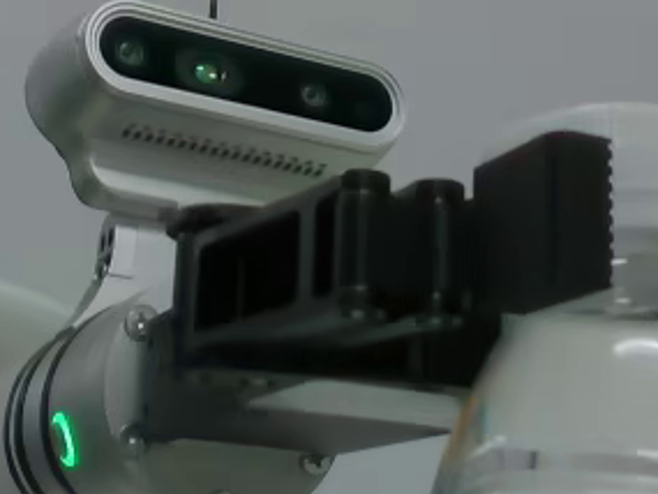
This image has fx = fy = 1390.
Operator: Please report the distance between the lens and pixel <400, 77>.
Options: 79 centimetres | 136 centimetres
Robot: 79 centimetres
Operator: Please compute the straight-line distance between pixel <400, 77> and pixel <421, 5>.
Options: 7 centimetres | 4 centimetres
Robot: 4 centimetres
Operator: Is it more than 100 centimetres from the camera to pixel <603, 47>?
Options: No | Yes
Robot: No
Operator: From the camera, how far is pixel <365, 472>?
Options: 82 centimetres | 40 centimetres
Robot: 82 centimetres
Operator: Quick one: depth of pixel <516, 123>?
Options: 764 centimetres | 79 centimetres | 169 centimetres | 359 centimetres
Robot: 79 centimetres
